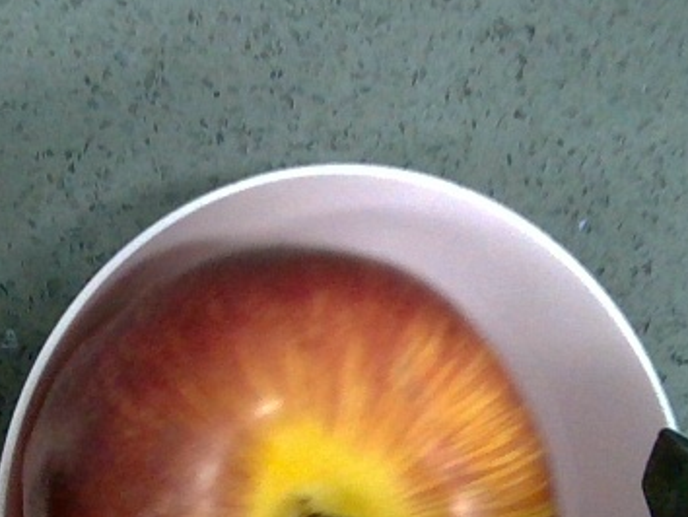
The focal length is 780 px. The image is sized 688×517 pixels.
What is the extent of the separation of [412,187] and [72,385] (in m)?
0.062

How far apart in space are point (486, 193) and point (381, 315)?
10.4 centimetres

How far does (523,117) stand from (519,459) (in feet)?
0.411

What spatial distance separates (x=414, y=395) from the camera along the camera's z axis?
0.098m

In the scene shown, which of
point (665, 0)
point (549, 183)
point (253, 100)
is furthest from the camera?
point (665, 0)

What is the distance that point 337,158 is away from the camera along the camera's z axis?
0.611 ft

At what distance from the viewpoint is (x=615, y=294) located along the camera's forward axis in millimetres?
205

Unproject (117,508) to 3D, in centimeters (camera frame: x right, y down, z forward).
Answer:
(-2.7, 3.0, 8.9)

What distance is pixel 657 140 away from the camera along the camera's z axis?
0.731 feet

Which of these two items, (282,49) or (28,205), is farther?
(282,49)

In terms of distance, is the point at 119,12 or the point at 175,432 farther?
the point at 119,12

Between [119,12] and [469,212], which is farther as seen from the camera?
[119,12]

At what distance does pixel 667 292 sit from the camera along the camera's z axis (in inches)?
8.34

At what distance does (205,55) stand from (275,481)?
4.71 inches

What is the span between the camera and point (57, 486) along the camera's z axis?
0.093 m

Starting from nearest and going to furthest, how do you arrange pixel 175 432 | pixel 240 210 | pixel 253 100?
1. pixel 175 432
2. pixel 240 210
3. pixel 253 100

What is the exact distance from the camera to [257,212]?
0.119 metres

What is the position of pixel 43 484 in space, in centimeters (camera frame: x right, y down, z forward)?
(-3.9, 2.9, 9.4)

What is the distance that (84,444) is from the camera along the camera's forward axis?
0.305 feet

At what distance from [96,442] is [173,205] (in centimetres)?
8.4

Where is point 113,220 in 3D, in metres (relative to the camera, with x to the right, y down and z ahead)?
(-0.049, -0.008, 0.163)

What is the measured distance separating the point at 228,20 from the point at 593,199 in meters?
0.103

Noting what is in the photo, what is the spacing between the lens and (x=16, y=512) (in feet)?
0.305
